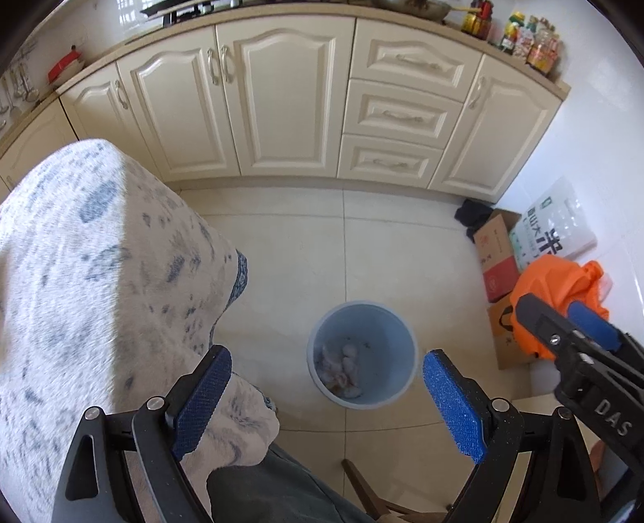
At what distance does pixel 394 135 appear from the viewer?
0.821 metres

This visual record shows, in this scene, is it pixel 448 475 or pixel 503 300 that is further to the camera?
pixel 503 300

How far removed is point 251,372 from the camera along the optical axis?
708 millimetres

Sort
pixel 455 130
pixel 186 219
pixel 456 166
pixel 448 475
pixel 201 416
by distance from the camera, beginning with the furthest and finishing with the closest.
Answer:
pixel 456 166, pixel 455 130, pixel 448 475, pixel 186 219, pixel 201 416

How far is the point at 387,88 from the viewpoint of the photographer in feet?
2.185

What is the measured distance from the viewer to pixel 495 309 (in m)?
0.804

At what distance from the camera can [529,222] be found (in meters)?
0.696

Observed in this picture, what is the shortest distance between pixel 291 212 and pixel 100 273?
36.67 inches

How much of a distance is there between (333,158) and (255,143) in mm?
300

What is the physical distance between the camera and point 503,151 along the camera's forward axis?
2.582ft

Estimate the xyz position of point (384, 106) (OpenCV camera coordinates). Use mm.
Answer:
(200, -511, 724)

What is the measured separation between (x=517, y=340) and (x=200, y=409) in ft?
2.560

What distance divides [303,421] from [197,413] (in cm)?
70.3

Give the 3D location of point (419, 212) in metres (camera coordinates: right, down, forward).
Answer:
(0.427, -0.220, 1.068)

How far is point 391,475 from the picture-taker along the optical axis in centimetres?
56.0

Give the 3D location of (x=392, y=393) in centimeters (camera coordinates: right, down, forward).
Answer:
(15.1, 27.9, 48.6)

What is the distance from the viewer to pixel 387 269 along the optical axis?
917 millimetres

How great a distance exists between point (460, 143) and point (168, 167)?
1189 millimetres

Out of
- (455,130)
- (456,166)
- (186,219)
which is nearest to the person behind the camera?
(186,219)

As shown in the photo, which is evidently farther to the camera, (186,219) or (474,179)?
(474,179)

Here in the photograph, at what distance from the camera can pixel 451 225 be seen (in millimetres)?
1050

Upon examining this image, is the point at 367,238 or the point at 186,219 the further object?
the point at 367,238

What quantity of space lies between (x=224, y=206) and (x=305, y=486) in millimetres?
1013
